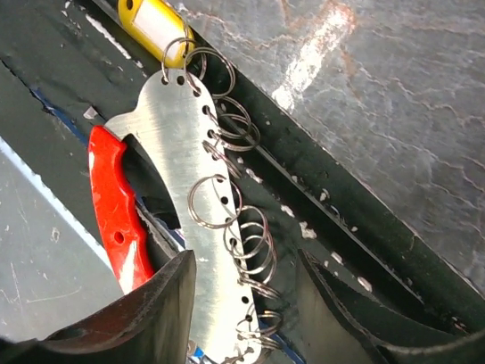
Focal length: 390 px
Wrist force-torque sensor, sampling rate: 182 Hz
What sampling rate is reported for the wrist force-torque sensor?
The reported sampling rate is 182 Hz.
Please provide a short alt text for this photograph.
A flat metal piece with a row of rings lies beside a red-handled object in front of a dark gripper.
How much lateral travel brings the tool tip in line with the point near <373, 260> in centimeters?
right 5.6 centimetres
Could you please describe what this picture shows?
The picture shows two dark gripper fingers near a flat silver metal piece with many wire rings threaded through holes along its edge, with a red-handled object and a yellow tag lying nearby on a worn, dark surface.
